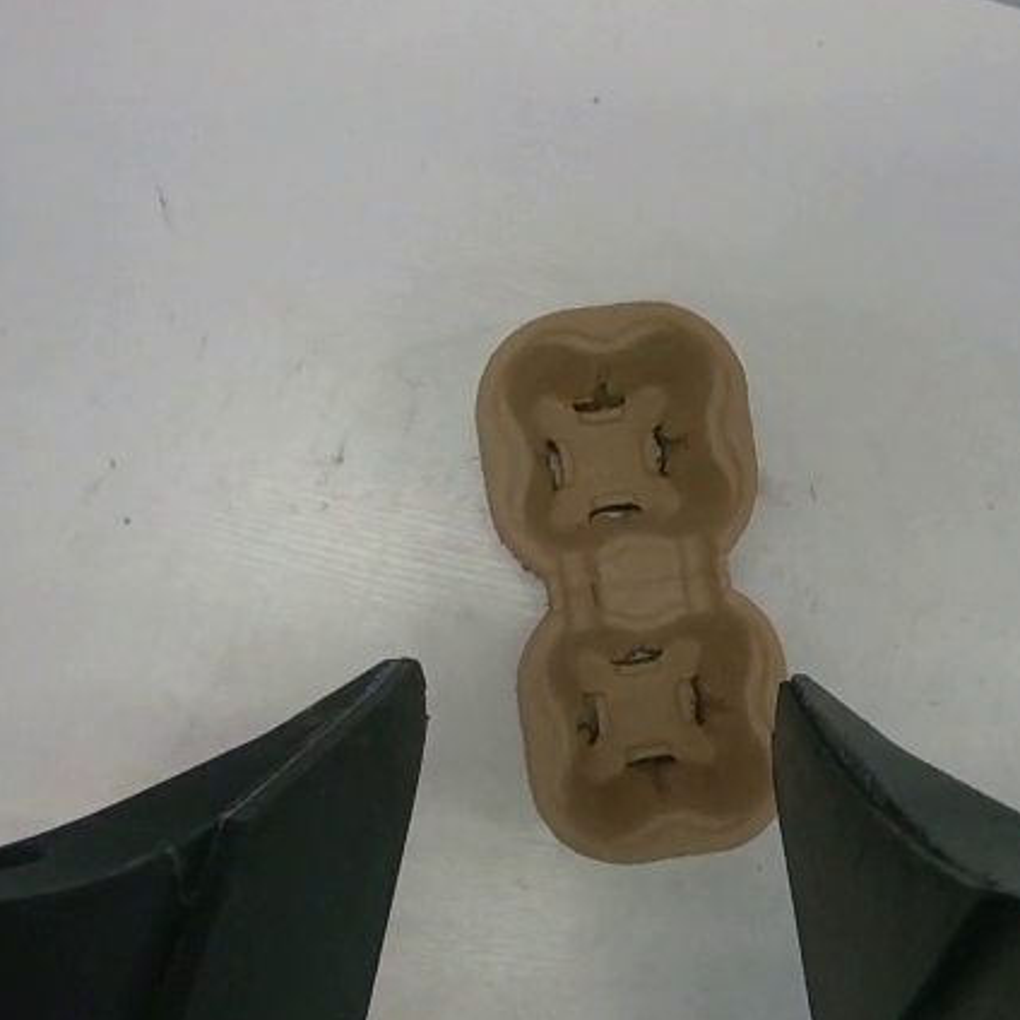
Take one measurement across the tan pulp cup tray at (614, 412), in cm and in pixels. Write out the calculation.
True span ≈ 21.3 cm
Edges: (597, 309), (677, 854)
Span in pixels = √((677 − 597)² + (854 − 309)²) = 551 px
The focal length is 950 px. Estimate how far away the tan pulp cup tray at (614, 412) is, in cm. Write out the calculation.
Depth = focal length × true span ÷ span in pixels = 950 × 21.3 ÷ 551 = 36.7 cm
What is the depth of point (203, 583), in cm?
41.0
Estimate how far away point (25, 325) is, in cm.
40.5
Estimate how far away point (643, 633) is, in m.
0.376
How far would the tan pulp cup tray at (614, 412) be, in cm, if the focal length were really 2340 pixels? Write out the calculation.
Depth = focal length × true span ÷ span in pixels = 2340 × 21.3 ÷ 551 = 90.5 cm
